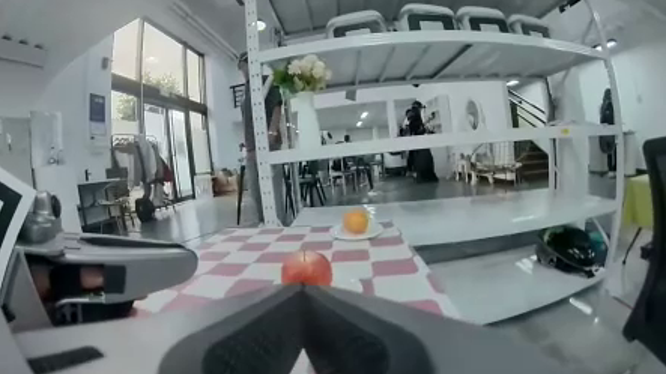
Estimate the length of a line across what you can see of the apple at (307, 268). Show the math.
True span ≈ 7.4 cm
Edge pixels: (281, 268), (331, 268)
Span in the image = 331 - 281 = 50 px
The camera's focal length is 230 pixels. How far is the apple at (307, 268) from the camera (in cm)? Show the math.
Distance = focal length × true span / span in the image = 230 × 7.4 / 50 = 34.0 cm
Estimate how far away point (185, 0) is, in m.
3.42
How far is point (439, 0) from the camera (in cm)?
106.0
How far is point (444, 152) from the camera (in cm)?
457.5
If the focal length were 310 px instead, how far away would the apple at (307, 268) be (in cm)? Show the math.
Distance = focal length × true span / span in the image = 310 × 7.4 / 50 = 45.9 cm
